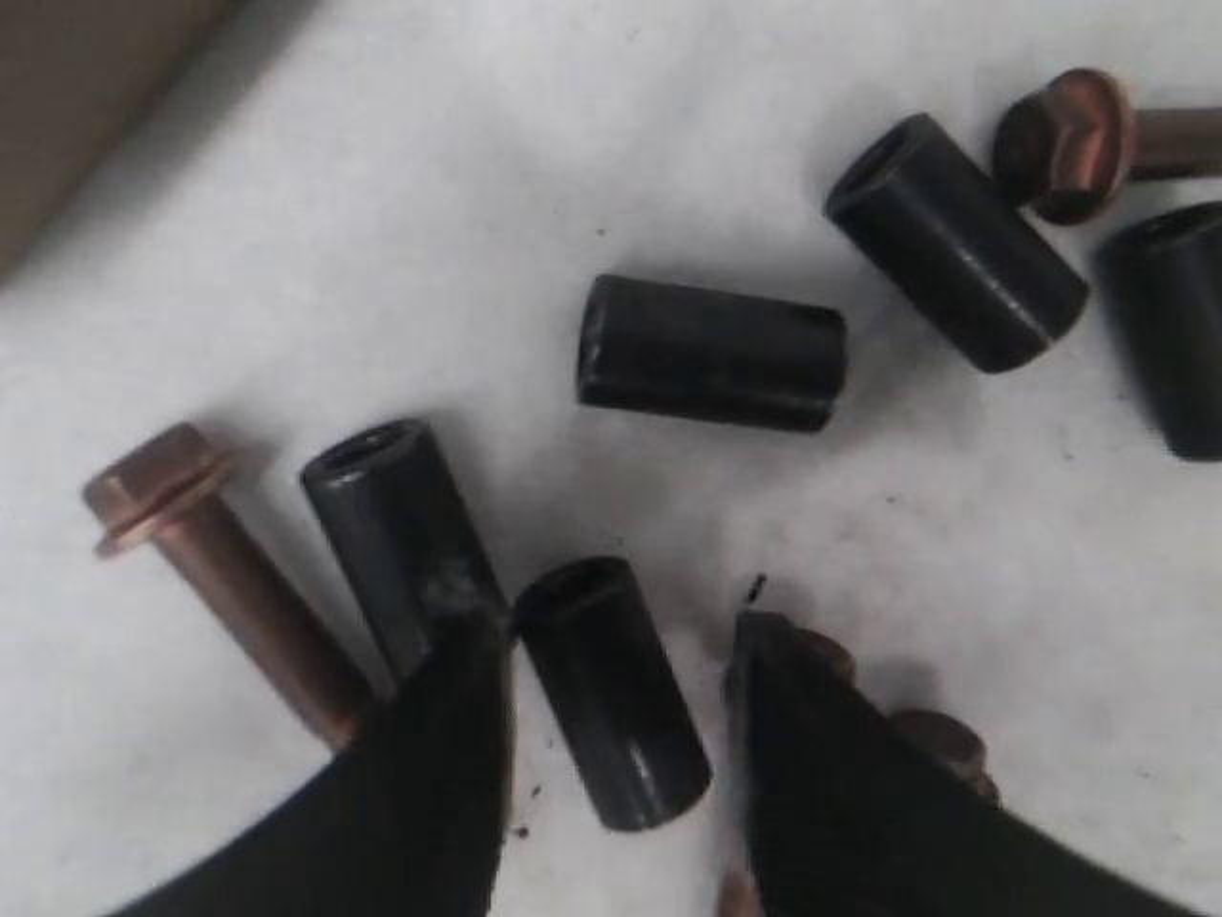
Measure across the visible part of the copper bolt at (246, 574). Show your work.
Actual size ≈ 3.9 cm
Edge pixels: (114, 464), (350, 661)
Apparent size = sqrt((350 - 114)^2 + (661 - 464)^2) = 307 px
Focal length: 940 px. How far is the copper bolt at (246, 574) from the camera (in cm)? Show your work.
Depth = focal length * actual size / apparent size = 940 * 3.9 / 307 = 11.9 cm
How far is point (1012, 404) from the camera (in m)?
0.146
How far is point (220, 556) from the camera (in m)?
0.121
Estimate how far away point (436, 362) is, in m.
0.131
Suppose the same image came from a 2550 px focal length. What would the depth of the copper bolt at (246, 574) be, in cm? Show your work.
Depth = focal length * actual size / apparent size = 2550 * 3.9 / 307 = 32.4 cm
